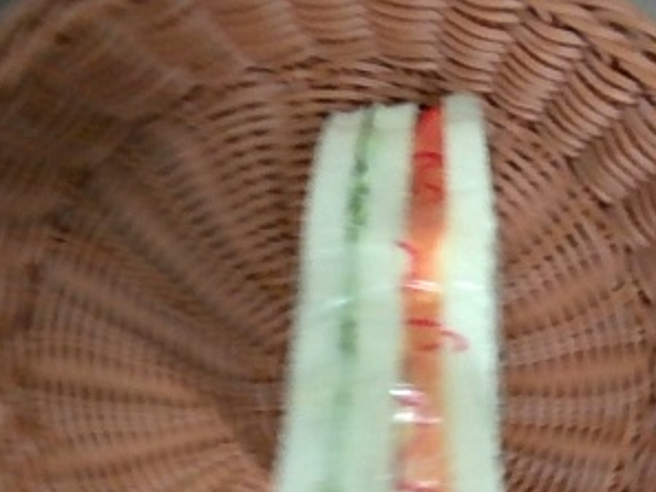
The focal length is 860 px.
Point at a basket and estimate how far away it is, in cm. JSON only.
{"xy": [1, 360], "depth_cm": 29.0}
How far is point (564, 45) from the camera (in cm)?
23.7
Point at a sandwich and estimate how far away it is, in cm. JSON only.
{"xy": [394, 380], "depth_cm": 20.0}
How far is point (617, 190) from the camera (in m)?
0.271
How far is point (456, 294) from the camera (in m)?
0.213
